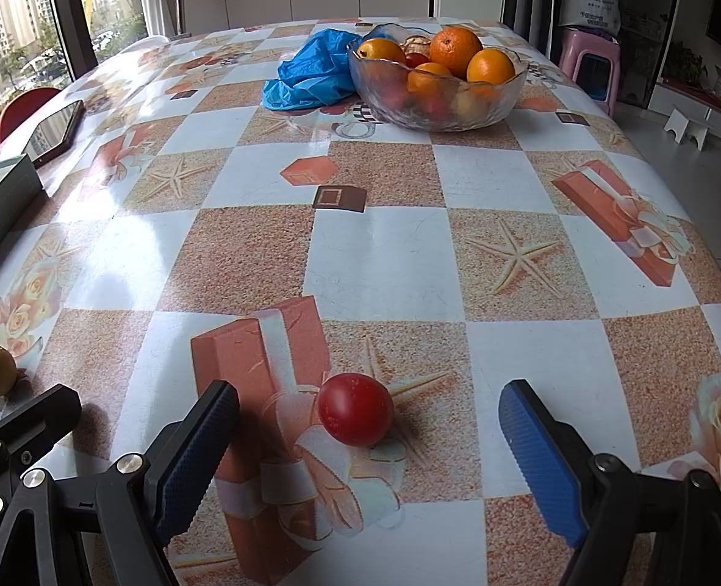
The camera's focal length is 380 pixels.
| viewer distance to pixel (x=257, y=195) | 188 mm |
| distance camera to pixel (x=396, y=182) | 192 mm |
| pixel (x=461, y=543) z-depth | 89 mm |
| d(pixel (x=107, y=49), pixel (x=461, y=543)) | 1901 mm |
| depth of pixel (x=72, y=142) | 270 mm |
